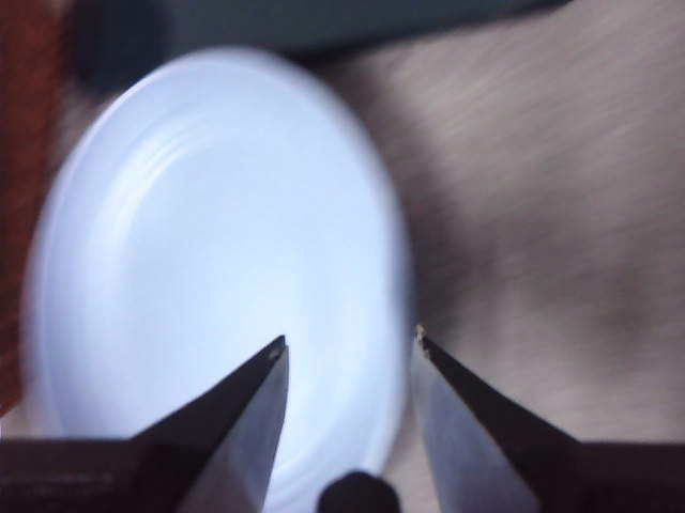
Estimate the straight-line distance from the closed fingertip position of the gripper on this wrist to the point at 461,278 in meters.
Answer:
0.06

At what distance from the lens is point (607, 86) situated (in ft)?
0.47

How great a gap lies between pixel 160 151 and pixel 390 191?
0.11 metres

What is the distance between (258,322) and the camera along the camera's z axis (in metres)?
0.20

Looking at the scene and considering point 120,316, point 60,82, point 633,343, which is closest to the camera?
point 633,343

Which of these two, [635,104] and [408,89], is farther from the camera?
[408,89]

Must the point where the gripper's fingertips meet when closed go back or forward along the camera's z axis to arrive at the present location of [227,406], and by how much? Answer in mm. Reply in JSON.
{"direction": "back", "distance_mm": 33}

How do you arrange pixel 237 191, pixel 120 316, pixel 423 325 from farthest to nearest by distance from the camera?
pixel 120 316
pixel 237 191
pixel 423 325

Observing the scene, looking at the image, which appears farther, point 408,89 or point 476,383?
point 408,89

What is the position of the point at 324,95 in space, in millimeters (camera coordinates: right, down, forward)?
(-10, -63, 192)

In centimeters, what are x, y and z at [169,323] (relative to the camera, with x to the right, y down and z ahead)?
(-8.3, 3.1, 22.2)

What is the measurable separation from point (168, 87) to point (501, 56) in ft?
0.43

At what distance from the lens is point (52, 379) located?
0.773 feet

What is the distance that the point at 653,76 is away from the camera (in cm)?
13.8

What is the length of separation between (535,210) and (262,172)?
107 millimetres

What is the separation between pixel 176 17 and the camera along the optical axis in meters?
0.23

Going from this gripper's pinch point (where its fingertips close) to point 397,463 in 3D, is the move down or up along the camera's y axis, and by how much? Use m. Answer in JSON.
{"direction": "down", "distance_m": 0.044}

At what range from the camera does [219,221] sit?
209 millimetres

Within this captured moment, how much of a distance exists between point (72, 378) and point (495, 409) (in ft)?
0.72

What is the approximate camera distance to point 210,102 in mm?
202

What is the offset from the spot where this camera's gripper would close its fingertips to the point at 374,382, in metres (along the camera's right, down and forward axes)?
(0.007, 0.015, 0.047)

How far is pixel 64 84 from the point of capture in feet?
0.91

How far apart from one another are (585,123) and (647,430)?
0.09 metres

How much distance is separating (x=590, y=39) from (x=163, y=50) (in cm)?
18.5

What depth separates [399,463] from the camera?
0.17m

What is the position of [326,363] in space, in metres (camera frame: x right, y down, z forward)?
(-0.009, 0.041, 0.181)
